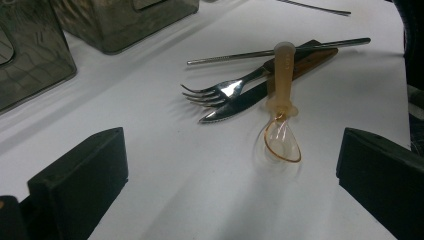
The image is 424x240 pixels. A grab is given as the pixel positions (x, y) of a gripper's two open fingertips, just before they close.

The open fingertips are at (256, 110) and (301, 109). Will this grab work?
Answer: Yes

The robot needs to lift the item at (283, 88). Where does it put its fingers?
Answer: [[254, 96], [306, 110]]

